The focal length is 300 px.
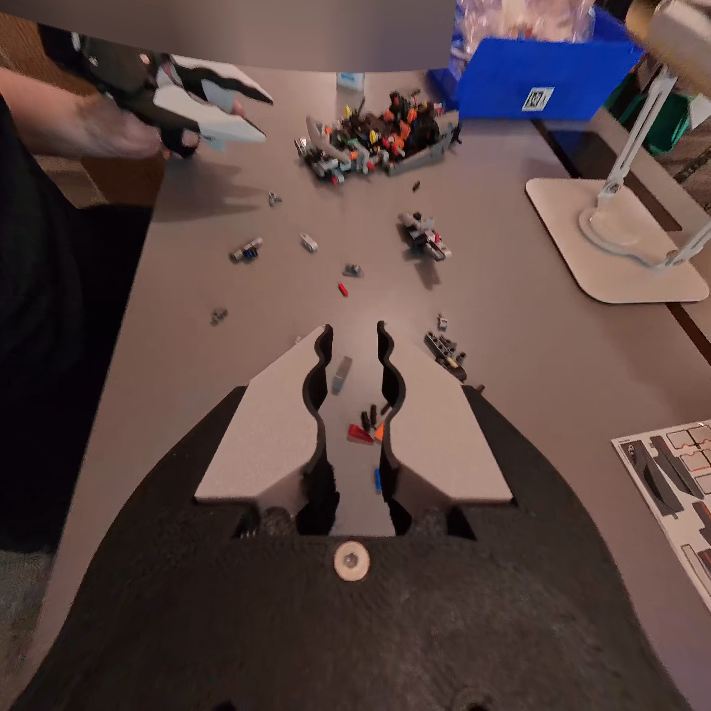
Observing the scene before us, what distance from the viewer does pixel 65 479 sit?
1.034 feet

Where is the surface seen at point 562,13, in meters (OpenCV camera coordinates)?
(0.337, -0.556, 0.485)

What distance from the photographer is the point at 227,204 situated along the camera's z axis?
0.37 m

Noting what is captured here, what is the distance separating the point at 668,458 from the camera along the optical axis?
25.9cm

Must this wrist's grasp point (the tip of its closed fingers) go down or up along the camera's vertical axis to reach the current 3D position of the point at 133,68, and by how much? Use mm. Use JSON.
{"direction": "up", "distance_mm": 253}

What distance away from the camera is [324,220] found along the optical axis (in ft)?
1.20

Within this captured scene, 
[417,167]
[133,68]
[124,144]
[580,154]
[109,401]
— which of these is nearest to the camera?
[109,401]

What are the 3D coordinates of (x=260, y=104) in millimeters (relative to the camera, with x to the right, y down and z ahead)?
(-154, -404, 481)

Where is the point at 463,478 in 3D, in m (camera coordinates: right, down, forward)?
(0.024, 0.028, 0.067)

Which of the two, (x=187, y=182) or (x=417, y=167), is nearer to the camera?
(x=187, y=182)

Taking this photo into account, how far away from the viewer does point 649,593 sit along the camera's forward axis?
8.29 inches

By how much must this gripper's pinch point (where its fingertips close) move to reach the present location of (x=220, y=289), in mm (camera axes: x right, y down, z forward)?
(-139, -53, 153)

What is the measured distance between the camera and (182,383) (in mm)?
256

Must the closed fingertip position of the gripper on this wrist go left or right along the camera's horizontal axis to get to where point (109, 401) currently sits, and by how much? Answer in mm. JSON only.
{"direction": "left", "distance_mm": 201}

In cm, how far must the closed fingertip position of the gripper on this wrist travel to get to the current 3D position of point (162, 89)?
33.5

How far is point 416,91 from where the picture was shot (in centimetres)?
44.7

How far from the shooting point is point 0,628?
0.64 meters

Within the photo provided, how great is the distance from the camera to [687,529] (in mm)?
232

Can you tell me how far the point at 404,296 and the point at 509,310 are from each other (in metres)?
0.12

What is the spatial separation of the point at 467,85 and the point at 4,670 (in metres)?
1.40

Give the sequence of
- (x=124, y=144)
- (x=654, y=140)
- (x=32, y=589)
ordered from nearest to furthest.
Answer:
(x=124, y=144)
(x=32, y=589)
(x=654, y=140)

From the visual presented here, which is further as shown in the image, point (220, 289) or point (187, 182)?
point (187, 182)

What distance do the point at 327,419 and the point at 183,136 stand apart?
0.33m

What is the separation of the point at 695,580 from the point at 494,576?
1.010 feet

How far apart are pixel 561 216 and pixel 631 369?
0.738 ft

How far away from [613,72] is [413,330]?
1.911 ft

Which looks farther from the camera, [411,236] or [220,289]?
[411,236]
